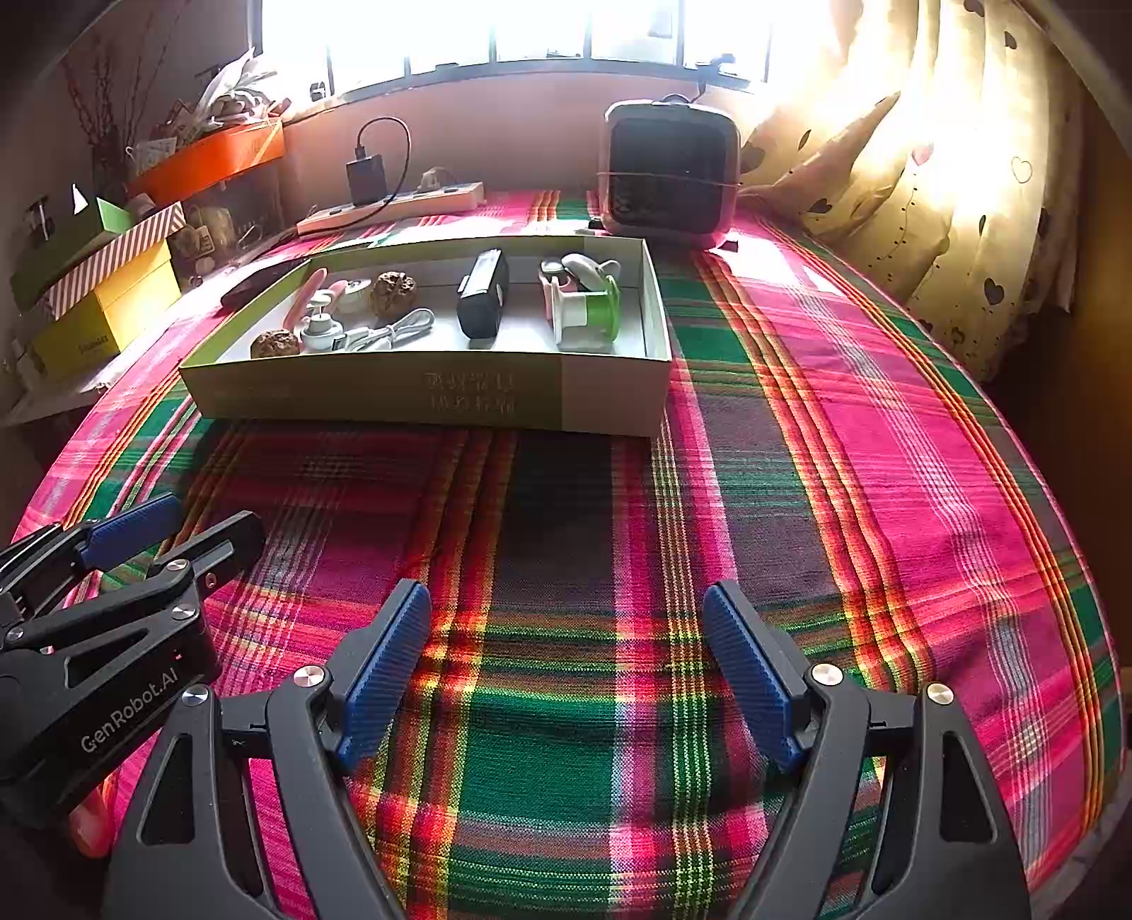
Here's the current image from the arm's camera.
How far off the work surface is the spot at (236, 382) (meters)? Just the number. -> 0.028
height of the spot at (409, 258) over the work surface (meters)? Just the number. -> 0.026
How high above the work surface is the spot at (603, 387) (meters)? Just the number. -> 0.025
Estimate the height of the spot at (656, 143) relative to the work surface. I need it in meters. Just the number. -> 0.095
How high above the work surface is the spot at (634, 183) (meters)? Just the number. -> 0.057
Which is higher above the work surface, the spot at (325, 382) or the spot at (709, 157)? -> spot at (709, 157)
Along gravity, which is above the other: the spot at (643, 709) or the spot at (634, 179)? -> spot at (634, 179)
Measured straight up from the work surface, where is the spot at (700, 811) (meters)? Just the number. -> 0.000
